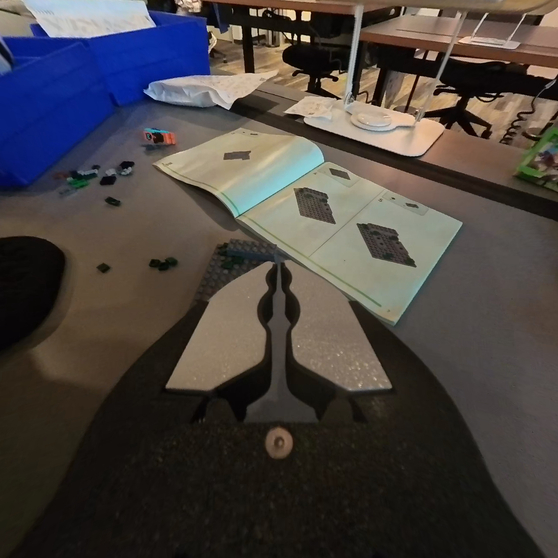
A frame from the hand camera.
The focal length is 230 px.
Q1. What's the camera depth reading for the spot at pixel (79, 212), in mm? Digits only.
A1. 284

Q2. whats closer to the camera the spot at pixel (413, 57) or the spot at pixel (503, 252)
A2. spot at pixel (503, 252)

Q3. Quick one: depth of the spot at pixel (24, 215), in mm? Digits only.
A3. 279

